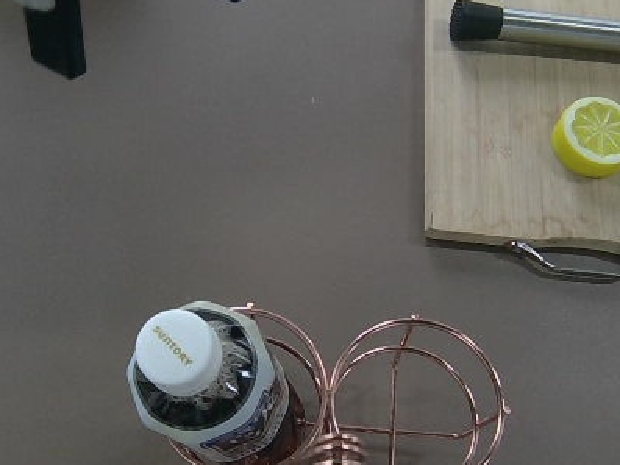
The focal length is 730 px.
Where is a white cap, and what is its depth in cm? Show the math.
Location: (177, 350)
Endpoints: (147, 321), (209, 383)
Apparent span = √((209 - 147)² + (383 - 321)²) = 88 px
Real span ≈ 3.6 cm
Depth = focal length · real span / apparent span = 730 · 3.6 / 88 = 29.9 cm
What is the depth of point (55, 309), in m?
0.496
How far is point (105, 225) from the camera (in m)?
0.520
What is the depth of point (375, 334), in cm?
50.7
